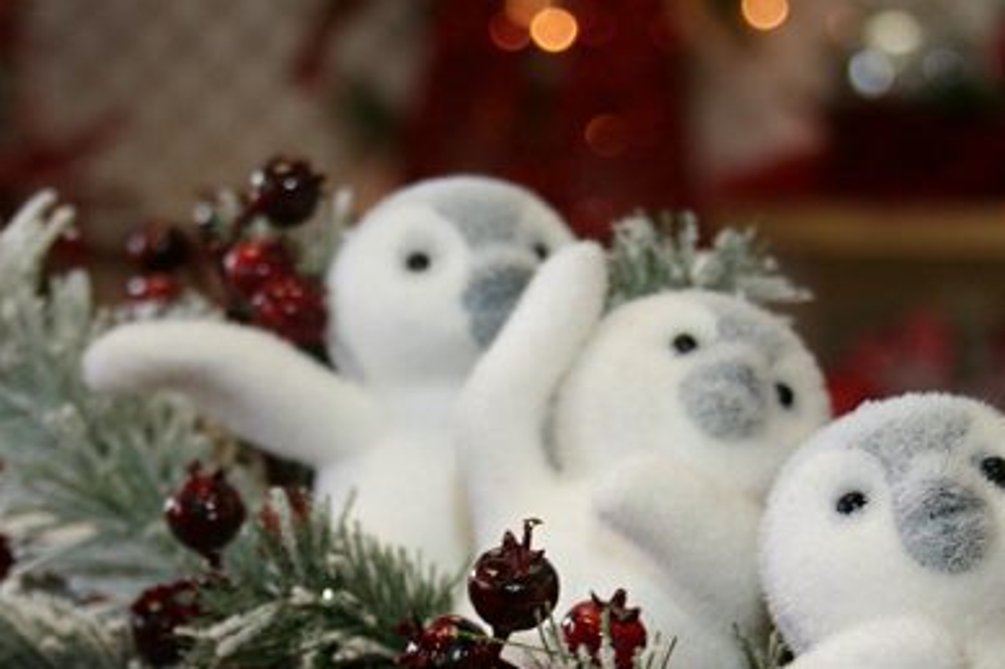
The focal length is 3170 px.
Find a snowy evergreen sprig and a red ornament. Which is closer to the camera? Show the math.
Snowy evergreen sprig: at (693, 262), depth ≈ 85.8 cm
Red ornament: at (515, 585), depth ≈ 72.2 cm
Compare the depths: 72.2 < 85.8
Closer to the camera: red ornament
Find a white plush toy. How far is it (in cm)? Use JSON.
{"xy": [939, 667], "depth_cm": 69.5}
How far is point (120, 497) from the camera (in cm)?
85.5
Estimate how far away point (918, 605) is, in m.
0.721
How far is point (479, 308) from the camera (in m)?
0.835
